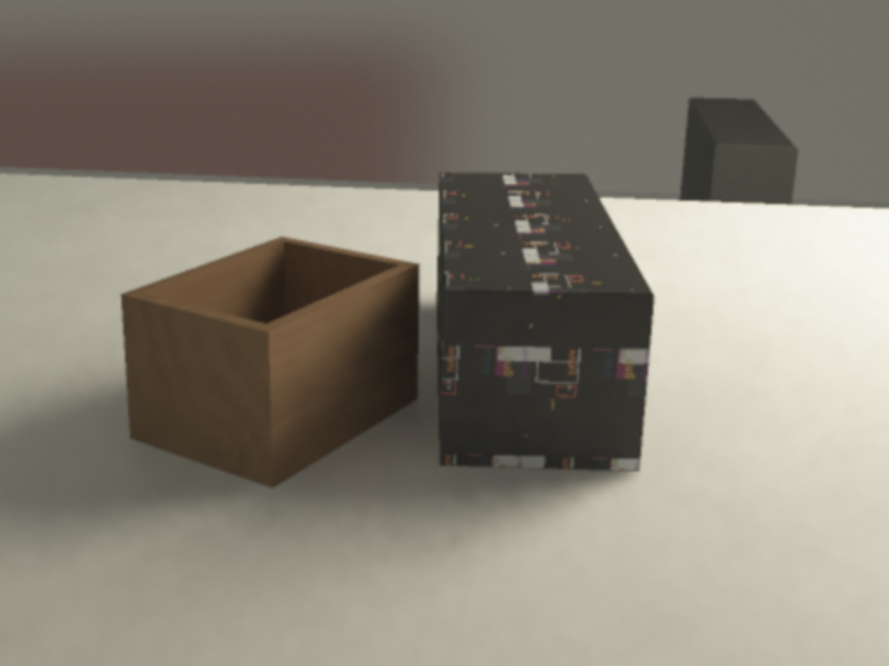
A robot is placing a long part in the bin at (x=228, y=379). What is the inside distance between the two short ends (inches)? 4.3 inches
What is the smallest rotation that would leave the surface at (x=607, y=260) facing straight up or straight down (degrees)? 0 deg
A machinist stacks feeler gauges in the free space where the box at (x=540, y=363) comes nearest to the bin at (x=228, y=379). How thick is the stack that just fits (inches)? 0.4 inches
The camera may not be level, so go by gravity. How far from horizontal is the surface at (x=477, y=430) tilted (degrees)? 90 deg
